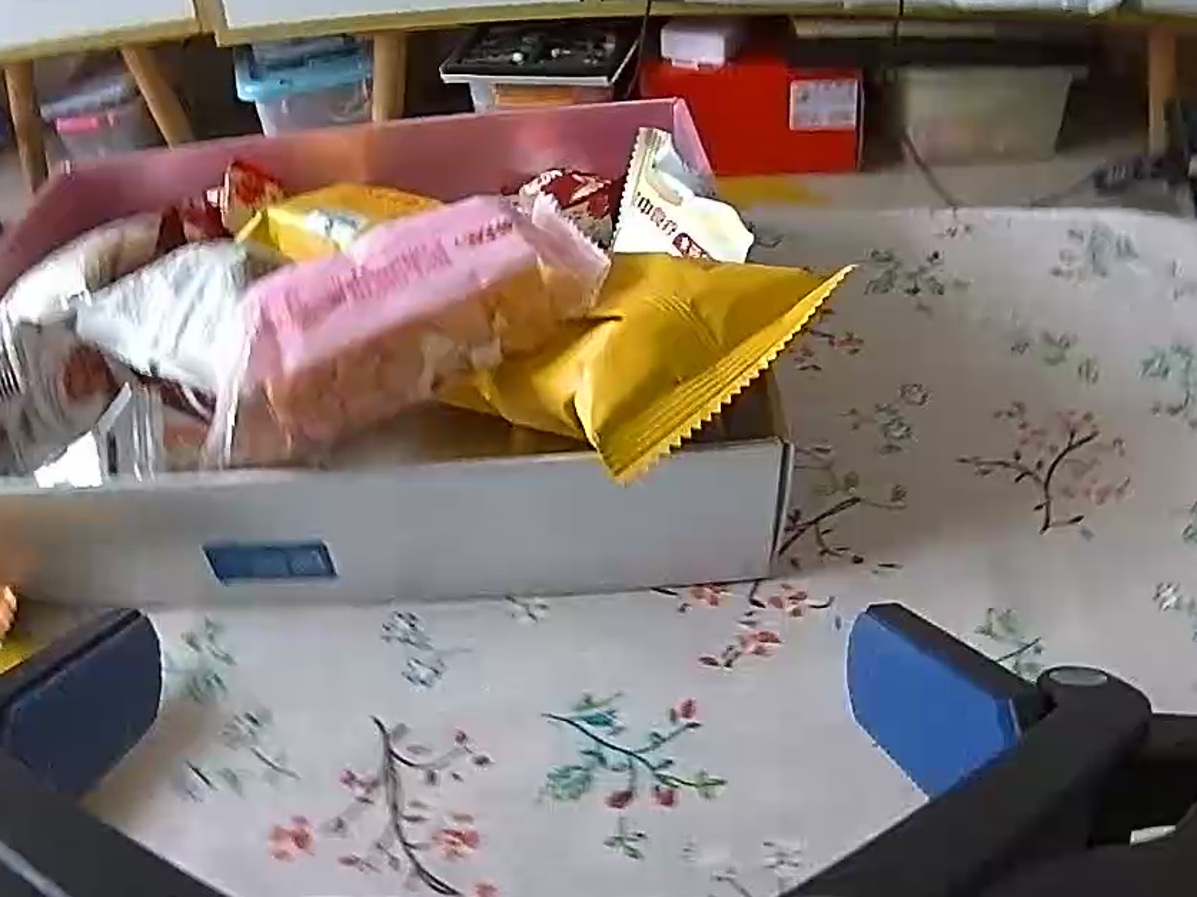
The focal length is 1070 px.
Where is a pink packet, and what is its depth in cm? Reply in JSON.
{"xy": [349, 341], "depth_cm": 23.4}
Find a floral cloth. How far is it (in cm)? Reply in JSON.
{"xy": [1111, 437], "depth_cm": 28.4}
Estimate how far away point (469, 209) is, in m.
0.256
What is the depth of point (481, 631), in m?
0.254
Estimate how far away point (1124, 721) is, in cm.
7.7
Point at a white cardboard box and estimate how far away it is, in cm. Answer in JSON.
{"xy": [484, 515], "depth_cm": 24.3}
